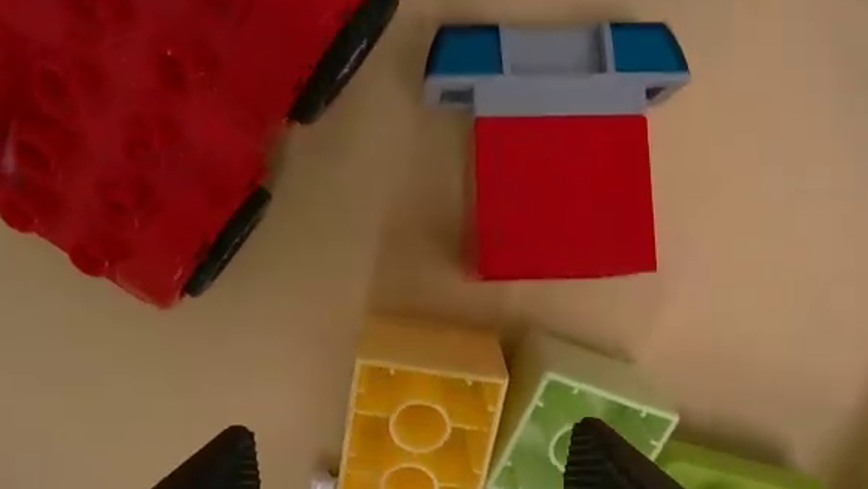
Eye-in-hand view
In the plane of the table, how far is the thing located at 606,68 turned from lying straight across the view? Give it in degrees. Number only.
0

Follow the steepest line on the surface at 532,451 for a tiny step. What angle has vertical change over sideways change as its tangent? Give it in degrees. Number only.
10

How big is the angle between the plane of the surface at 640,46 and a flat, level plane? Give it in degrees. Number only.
40

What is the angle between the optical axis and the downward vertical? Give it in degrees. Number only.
18

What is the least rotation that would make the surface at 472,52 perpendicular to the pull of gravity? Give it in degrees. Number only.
42

